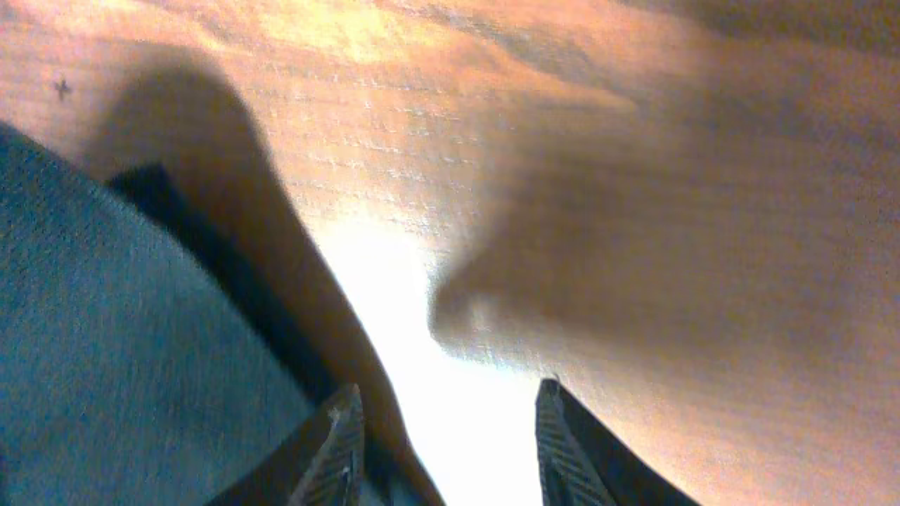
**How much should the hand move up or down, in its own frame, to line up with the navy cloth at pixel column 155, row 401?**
Down 2.8 cm

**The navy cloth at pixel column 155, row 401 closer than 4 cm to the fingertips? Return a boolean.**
False

